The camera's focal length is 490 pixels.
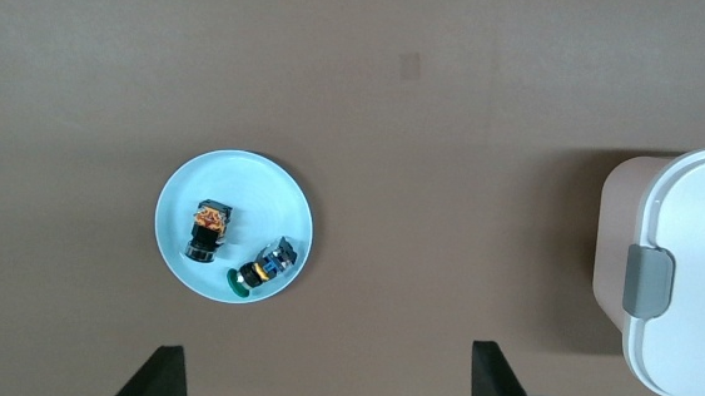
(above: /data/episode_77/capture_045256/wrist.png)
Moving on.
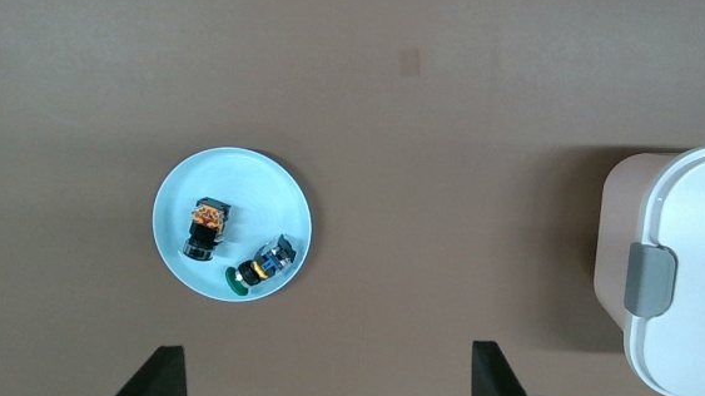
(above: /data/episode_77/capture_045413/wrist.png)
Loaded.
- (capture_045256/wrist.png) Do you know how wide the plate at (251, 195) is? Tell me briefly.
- The true width of the plate at (251, 195) is 18.9 cm.
